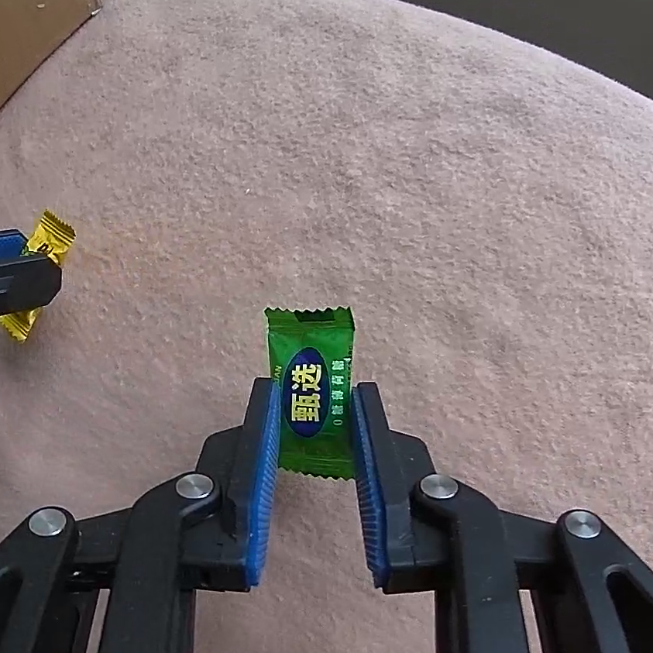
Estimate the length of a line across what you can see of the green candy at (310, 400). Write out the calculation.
Real size ≈ 4.3 cm
Endpoints: (309, 311), (311, 474)
Apparent size = √((311 − 309)² + (474 − 311)²) = 163 px
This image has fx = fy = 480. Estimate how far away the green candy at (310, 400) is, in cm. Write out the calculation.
Depth = focal length × real size / apparent size = 480 × 4.3 / 163 = 12.7 cm
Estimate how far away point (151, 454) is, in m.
0.150
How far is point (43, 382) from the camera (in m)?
0.166
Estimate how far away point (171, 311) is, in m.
0.166
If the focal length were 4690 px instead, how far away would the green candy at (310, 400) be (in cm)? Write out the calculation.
Depth = focal length × real size / apparent size = 4690 × 4.3 / 163 = 123.7 cm
